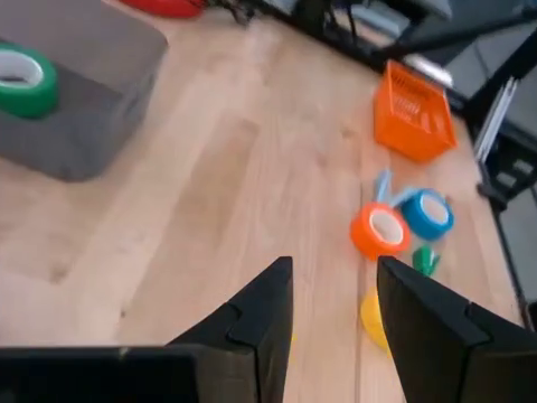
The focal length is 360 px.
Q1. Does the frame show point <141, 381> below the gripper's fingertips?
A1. yes

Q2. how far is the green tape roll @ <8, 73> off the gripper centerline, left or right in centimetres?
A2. left 25.0

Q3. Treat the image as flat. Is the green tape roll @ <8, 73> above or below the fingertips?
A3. above

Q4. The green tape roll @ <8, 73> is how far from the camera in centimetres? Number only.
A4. 29.4

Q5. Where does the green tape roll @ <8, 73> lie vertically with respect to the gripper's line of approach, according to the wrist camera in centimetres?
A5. up 5.7

